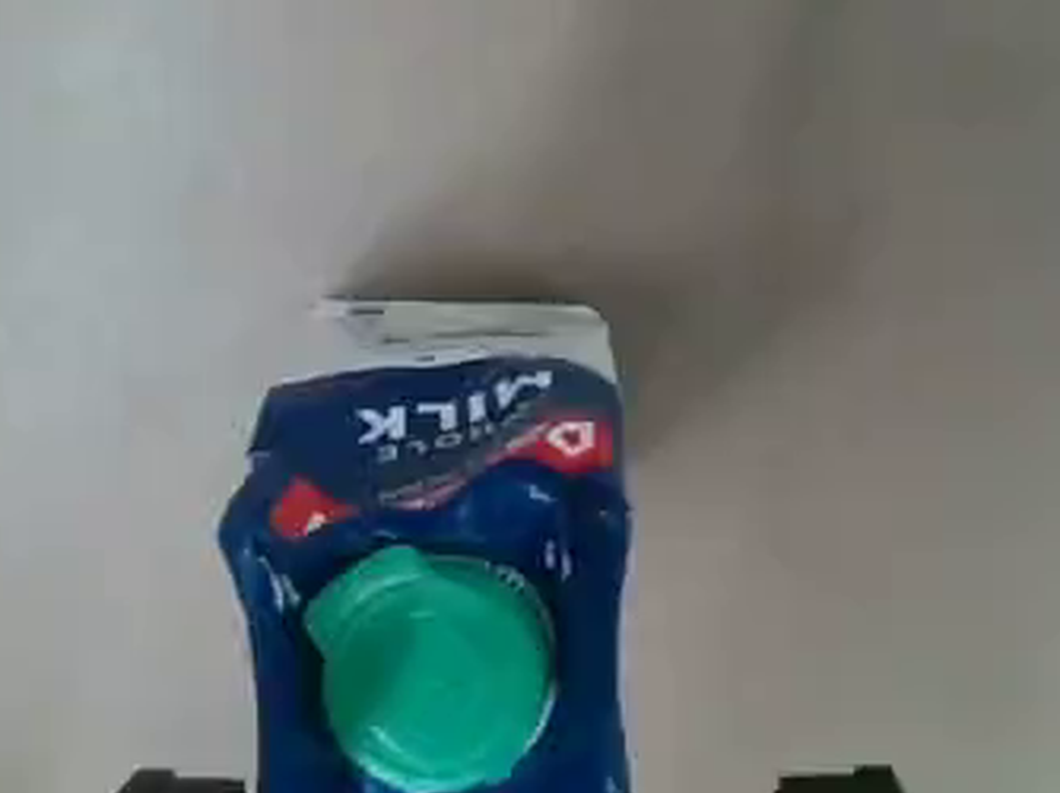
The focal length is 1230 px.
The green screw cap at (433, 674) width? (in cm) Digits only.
3.2
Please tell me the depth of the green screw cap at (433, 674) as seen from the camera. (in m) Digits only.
0.168
